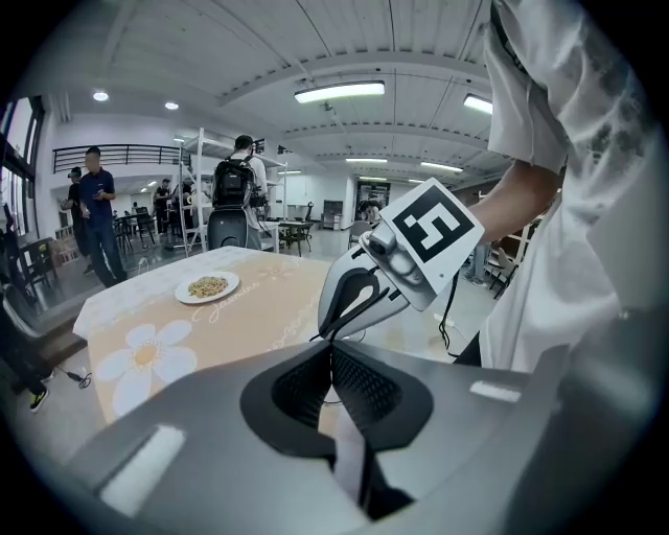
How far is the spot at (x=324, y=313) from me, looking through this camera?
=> The range from the camera to the spot at (x=324, y=313) is 17.7 cm.
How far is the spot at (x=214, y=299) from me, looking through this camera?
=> The range from the camera to the spot at (x=214, y=299) is 28.2 cm.
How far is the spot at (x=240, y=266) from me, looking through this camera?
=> The range from the camera to the spot at (x=240, y=266) is 44.9 cm.
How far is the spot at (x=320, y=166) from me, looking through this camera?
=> The range from the camera to the spot at (x=320, y=166) is 470.3 cm.
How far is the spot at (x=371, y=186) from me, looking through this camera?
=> The range from the camera to the spot at (x=371, y=186) is 491.4 cm.
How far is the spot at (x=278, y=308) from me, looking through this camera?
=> The range from the camera to the spot at (x=278, y=308) is 28.4 cm.
